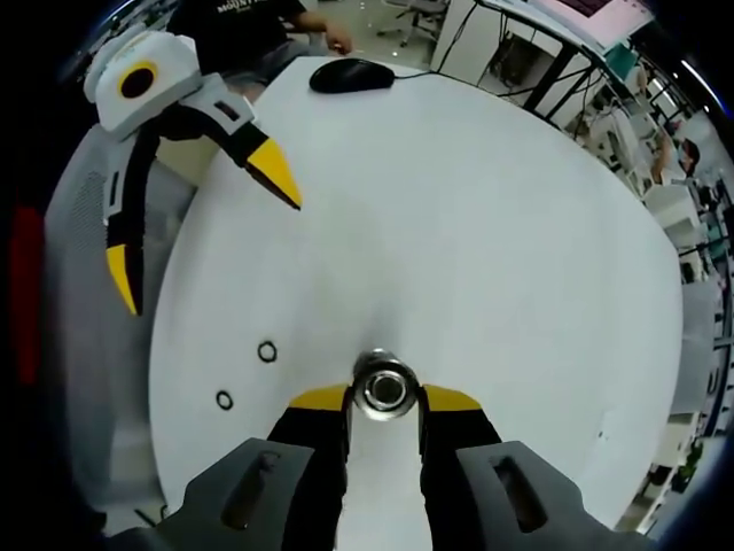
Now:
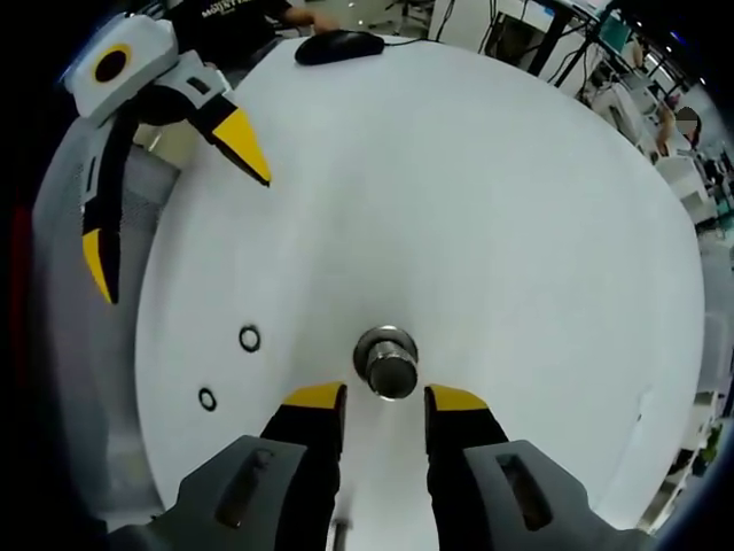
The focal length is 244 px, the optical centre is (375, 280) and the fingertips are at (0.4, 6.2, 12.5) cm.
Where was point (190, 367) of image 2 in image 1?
[207, 371]
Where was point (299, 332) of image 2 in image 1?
[309, 342]
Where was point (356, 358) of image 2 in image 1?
[356, 369]
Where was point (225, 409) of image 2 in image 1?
[240, 408]
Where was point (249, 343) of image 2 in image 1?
[266, 355]
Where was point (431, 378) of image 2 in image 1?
[423, 380]
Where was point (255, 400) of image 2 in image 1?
[267, 400]
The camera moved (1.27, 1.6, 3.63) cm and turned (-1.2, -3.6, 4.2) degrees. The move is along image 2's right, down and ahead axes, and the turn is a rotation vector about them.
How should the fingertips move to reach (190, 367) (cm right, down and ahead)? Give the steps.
Same point in image 1: (207, 371)
Lens distortion: too large to triangulate
Depth by eye ~ 14.2 cm
Right of the camera ~ -14.6 cm
Down from the camera ~ 6.9 cm
From the fingertips = (right, down, depth) - fingertips = (-14.6, 6.9, 14.2) - (0.4, 6.2, 12.5) = (-15.0, 0.7, 1.7) cm
Would closing now pinch that exact spot? no
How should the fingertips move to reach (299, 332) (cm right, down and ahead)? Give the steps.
Same point in image 1: (309, 342)
Lens distortion: small
Corrected for the turn = (309, 342) rotated by (1.2, 3.6, -4.2) degrees = (330, 340)
Disparity in x = 330 - 299 = 31 px
Pixels from centre = 330 - 375 = -45 px
Depth = (focal length * move right - pixels from centre * move ahead) / disparity = (244 * 1.27 - (-45) * 3.63) / 31 = (309.88 - (-163.35)) / 31 = 473.23 / 31 = 15.3 cm
Right of the camera ~ -5.0 cm
Down from the camera ~ 3.4 cm
From the fingertips = (right, down, depth) - fingertips = (-5.0, 3.4, 15.3) - (0.4, 6.2, 12.5) = (-5.4, -2.8, 2.8) cm
Would closing now pinch that exact spot? no
